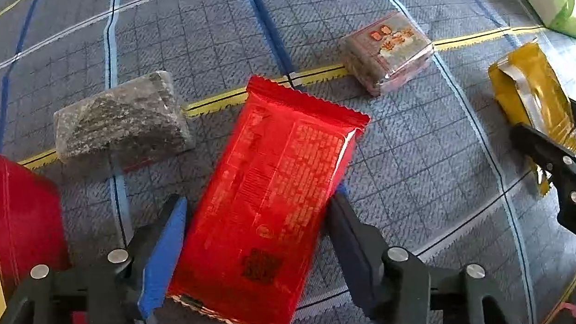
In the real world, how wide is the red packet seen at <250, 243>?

Maybe 48mm.

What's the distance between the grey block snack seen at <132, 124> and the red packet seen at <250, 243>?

About 66mm apart.

